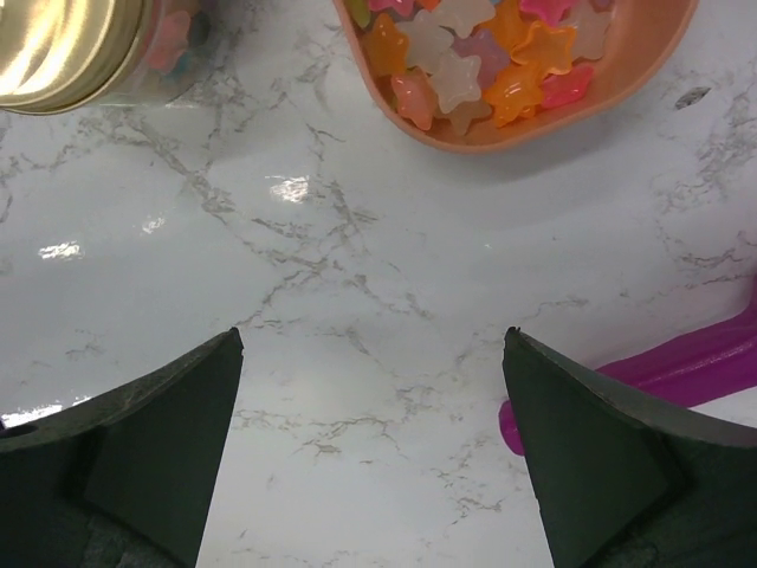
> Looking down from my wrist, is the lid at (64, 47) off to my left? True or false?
True
